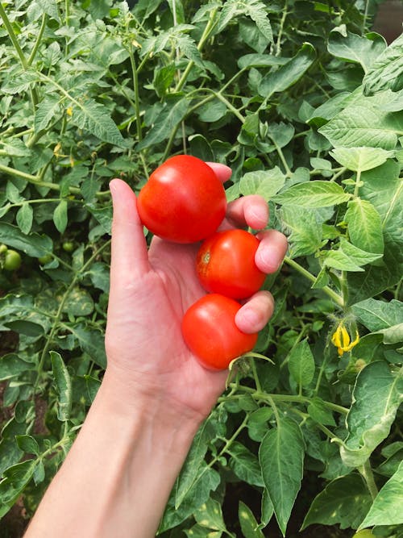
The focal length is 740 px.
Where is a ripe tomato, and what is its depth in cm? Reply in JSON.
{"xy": [182, 200], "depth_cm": 45.4}
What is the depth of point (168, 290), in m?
0.498
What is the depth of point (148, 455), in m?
0.474
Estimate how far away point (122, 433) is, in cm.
46.8
